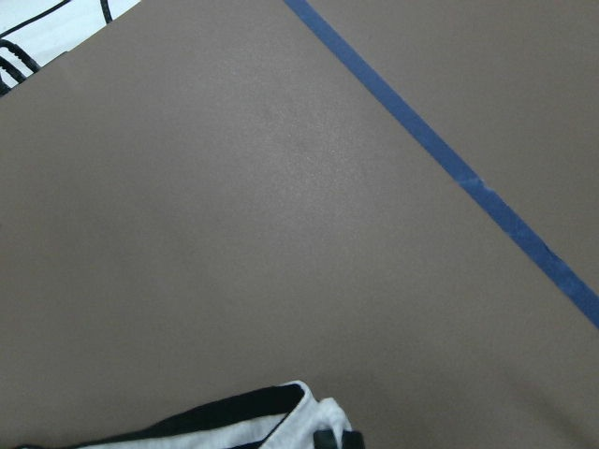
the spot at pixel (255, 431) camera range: 19cm
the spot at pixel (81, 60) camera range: 28cm
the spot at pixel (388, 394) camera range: 19cm
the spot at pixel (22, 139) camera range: 26cm
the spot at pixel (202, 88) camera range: 25cm
